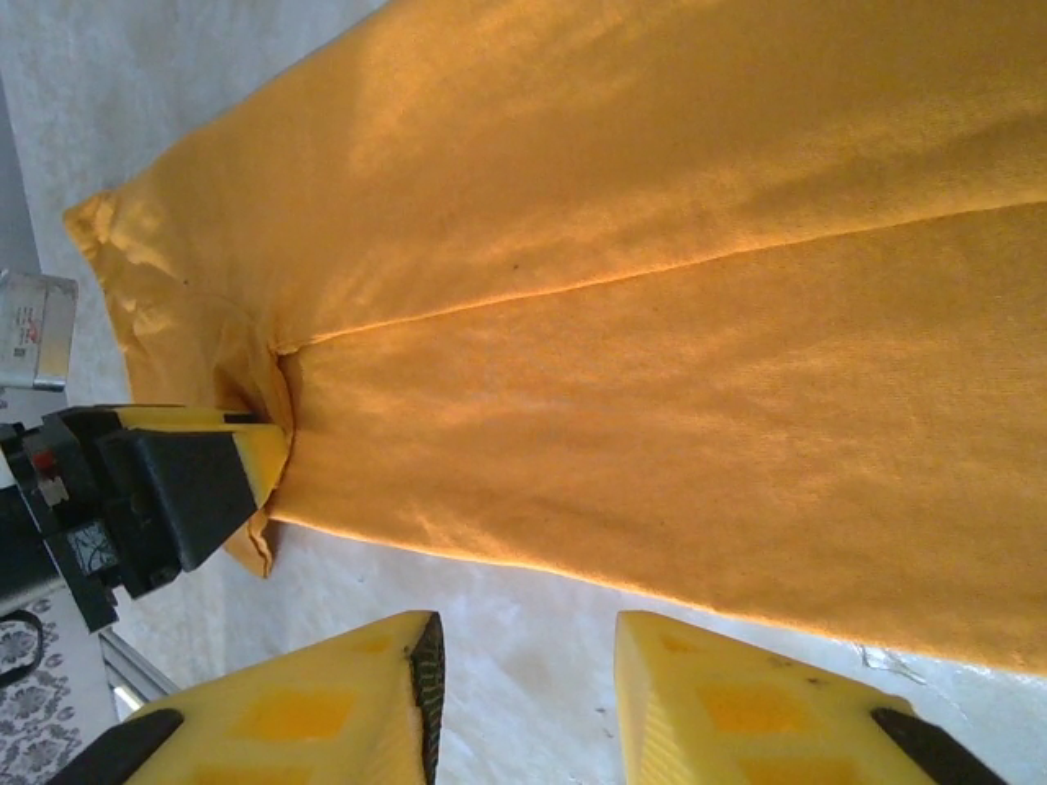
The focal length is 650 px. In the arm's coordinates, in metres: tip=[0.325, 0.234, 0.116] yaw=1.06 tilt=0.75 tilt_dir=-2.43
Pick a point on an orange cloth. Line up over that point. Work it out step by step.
Orange cloth: at (638, 295)
Where the gripper would land: (781, 471)
Offset right in the image ≈ -0.043 m
Offset up in the image ≈ 0.045 m
Image right, in the arm's axes = (cos(yaw), sin(yaw)) = (cos(1.06), sin(1.06)) = (0.489, 0.872)
Image up, in the arm's axes = (-sin(yaw), cos(yaw)) = (-0.872, 0.489)
Move = offset right × image right + offset up × image up = -0.043 × (0.489, 0.872) + 0.045 × (-0.872, 0.489) = (-0.060, -0.015) m
Target = tip + move = (0.325, 0.234) + (-0.060, -0.015) = (0.265, 0.219) m
Length of the move = √((-0.060)² + (-0.015)²) = 0.062 m
Lined up before moving (within 0.02 m)? 0.062 ≥ 0.02, so no
